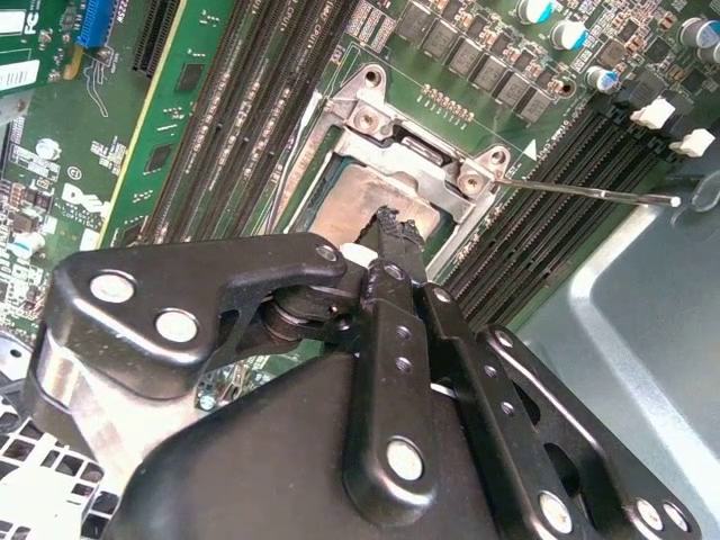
1. depth of the surface at x=542, y=153
Reply in plain English.
The surface at x=542, y=153 appears at a camera distance of 17.0 cm.
2. Please tell me whether the surface at x=264, y=159 or the surface at x=50, y=344 is farther from the camera. Reply in plain English.
As for the surface at x=264, y=159 and the surface at x=50, y=344, the farther away is the surface at x=264, y=159.
3. Farther one, the surface at x=543, y=384 or the surface at x=496, y=16? Reply in plain English.
Between the surface at x=496, y=16 and the surface at x=543, y=384, the one that lies farther from the camera is the surface at x=496, y=16.
4. Given the surface at x=329, y=415 and the surface at x=533, y=92, return the one farther from the camera. Reply in plain English.
Looking at the surface at x=329, y=415 and the surface at x=533, y=92, the one further back is the surface at x=533, y=92.
5. Tell me how far it is between the surface at x=543, y=384 and the surface at x=329, y=415. Reply in plain English.
distance from the surface at x=543, y=384 to the surface at x=329, y=415 is roughly 6.1 cm
